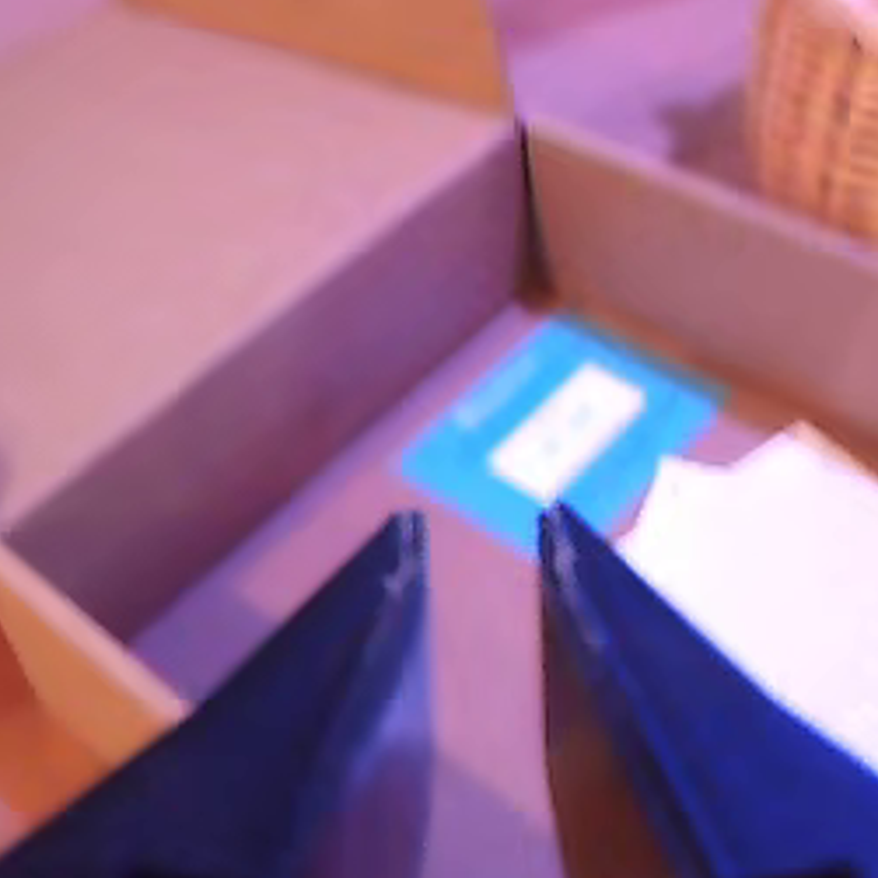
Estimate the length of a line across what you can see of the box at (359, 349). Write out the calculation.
True size ≈ 20.5 cm
Edge pixels: (106, 757), (510, 107)
Size in pixels = √((510 - 106)² + (757 - 107)²) = 765 px
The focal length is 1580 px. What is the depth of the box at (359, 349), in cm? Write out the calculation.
Distance = focal length · true size / size in pixels = 1580 · 20.5 / 765 = 42.3 cm
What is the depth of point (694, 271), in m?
0.440
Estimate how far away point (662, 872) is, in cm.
8.6
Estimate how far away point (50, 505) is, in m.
0.364
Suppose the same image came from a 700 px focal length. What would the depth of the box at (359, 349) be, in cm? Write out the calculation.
Distance = focal length · true size / size in pixels = 700 · 20.5 / 765 = 18.8 cm
